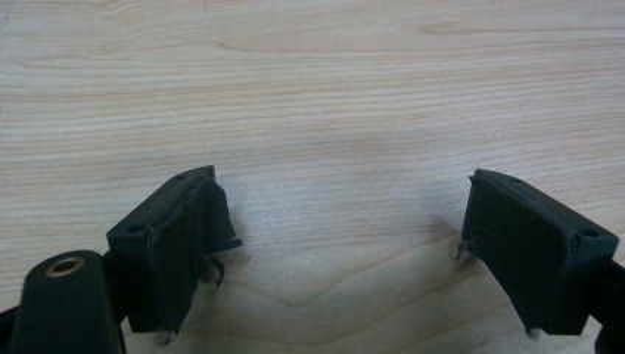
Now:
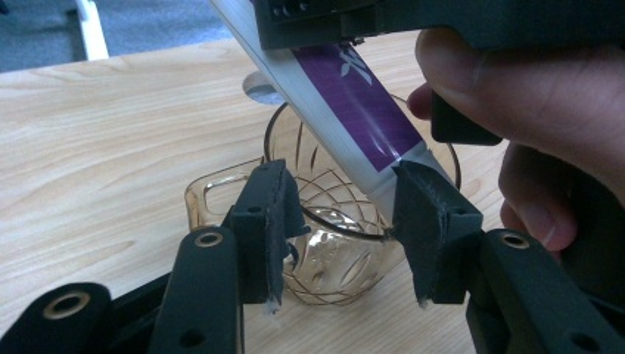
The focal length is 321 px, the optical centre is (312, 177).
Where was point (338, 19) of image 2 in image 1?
moved
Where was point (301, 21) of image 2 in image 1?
moved
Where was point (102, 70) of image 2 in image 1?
out of view
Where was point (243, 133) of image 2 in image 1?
out of view
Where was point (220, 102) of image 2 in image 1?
out of view
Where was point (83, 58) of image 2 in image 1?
out of view
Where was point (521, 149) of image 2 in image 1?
out of view
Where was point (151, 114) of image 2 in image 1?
out of view
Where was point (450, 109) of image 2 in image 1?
moved
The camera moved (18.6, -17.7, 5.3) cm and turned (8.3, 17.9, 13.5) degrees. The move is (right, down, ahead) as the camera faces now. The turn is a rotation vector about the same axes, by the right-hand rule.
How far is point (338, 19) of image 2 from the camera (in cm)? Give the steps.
Match in image 1: it moved, so can't triangulate
Estimated depth ≈ 8.9 cm
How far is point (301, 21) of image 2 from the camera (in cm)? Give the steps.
Match in image 1: it moved, so can't triangulate
Estimated depth ≈ 9.6 cm
